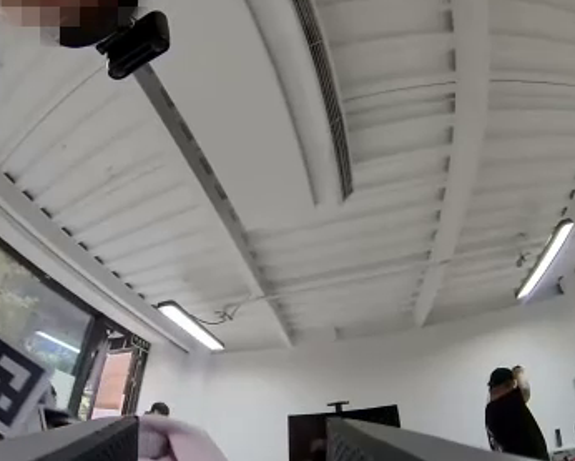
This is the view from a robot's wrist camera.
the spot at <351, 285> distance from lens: 2.75 metres
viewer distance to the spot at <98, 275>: 2.21 metres
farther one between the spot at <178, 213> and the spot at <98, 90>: the spot at <178, 213>
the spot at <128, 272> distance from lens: 2.41 metres
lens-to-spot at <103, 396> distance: 2.37 metres
